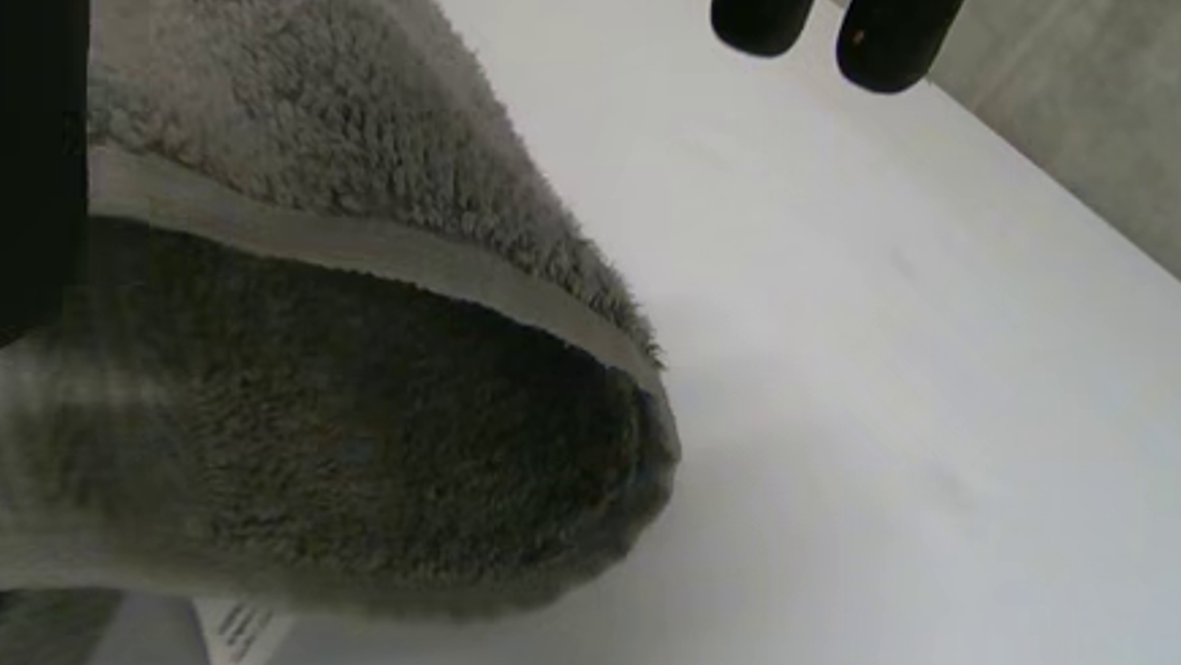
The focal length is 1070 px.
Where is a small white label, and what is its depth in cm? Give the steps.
Position in the image: (245, 639)
Opposite edges: (199, 624), (264, 663)
Apparent span = √((264 − 199)² + (663 − 624)²) = 76 px
Real span ≈ 1.1 cm
Depth = focal length × real span ÷ apparent span = 1070 × 1.1 ÷ 76 = 15.5 cm
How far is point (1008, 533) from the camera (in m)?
0.267
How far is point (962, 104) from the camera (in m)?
0.617
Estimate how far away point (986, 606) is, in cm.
24.0
